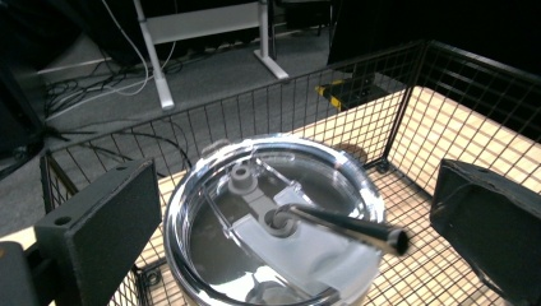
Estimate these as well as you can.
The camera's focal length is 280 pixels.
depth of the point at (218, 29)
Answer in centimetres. 182.6 centimetres
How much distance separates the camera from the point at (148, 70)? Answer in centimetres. 188.5 centimetres
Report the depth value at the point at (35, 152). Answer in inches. 51.6 inches
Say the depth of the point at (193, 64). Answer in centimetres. 201.7 centimetres
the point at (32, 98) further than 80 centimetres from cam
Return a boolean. true
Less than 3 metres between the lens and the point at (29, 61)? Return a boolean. true
